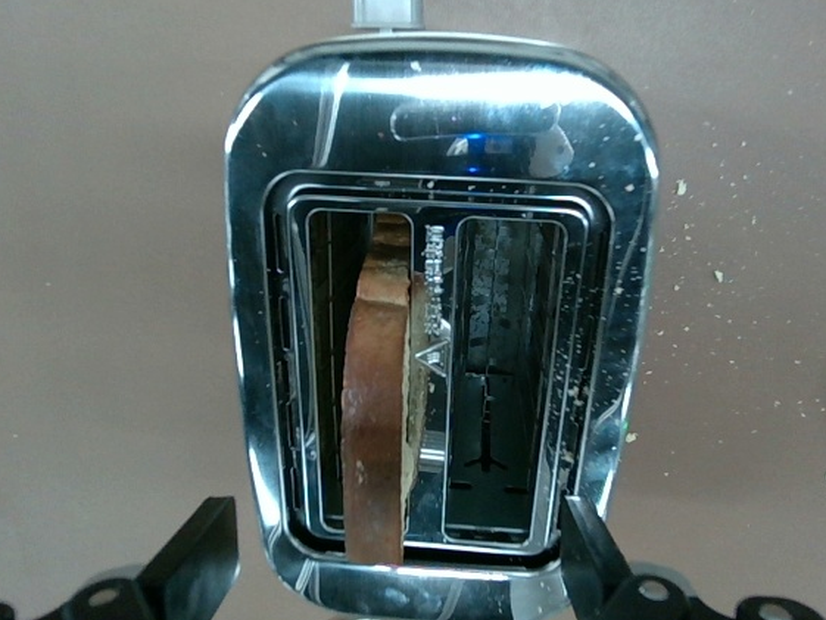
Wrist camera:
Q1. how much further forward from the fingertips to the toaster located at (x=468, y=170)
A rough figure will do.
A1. 3 centimetres

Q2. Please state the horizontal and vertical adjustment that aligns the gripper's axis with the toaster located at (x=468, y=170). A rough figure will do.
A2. right by 2 centimetres, then up by 10 centimetres

